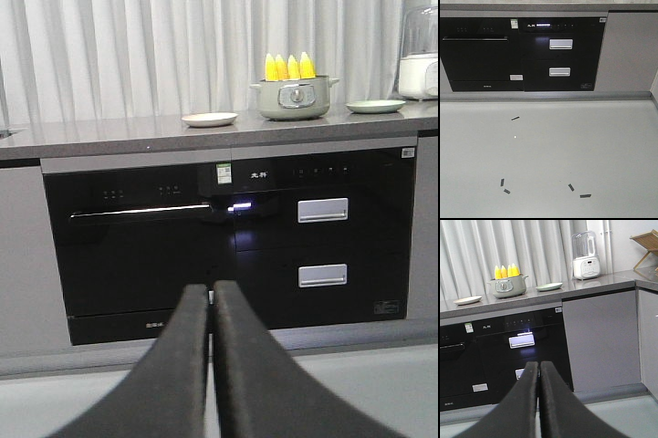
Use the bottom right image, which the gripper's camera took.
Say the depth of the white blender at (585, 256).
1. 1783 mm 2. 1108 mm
1
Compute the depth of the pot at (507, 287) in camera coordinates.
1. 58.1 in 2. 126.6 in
1
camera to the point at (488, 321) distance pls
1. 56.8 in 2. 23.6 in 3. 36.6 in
1
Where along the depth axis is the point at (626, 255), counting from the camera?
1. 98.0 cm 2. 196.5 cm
2
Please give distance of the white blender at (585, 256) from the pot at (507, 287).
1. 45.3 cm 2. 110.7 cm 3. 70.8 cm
3
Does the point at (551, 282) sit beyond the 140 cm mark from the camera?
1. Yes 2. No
1
